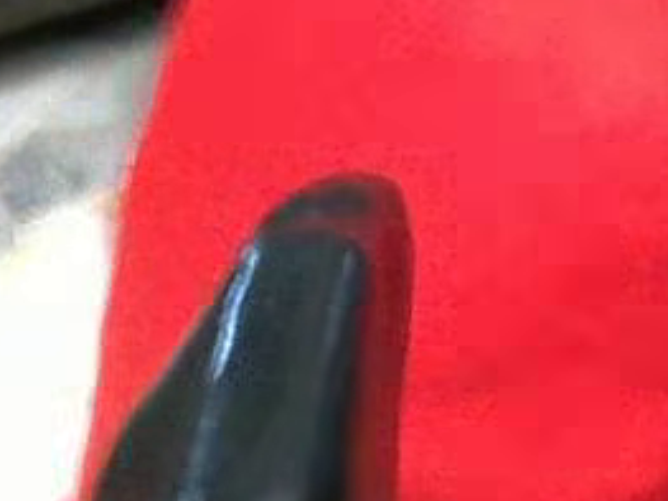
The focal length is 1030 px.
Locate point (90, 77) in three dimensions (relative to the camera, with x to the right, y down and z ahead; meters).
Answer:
(-0.248, -0.179, 1.100)

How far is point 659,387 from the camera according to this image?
0.226 m

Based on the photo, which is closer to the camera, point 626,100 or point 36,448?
point 626,100

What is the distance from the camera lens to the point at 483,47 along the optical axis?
270 millimetres

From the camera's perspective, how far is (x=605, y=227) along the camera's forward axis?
22.6 centimetres

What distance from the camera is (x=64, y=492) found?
748 mm

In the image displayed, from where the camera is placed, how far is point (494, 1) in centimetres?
27.2

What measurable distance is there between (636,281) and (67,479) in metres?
0.609

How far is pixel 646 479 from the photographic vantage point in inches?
9.31

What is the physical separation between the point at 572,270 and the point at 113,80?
915 mm

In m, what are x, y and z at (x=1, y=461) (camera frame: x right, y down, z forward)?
(-0.240, 0.154, 0.783)

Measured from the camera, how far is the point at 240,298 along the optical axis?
0.230 feet

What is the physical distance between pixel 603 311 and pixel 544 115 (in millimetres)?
50

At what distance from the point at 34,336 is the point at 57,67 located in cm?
37.8

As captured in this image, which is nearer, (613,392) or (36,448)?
(613,392)

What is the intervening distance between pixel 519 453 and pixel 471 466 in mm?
14

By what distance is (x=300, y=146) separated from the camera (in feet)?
1.147

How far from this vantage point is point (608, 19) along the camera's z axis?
23.7 cm

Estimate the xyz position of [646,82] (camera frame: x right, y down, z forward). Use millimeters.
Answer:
(70, -38, 223)

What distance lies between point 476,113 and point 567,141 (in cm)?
3.7
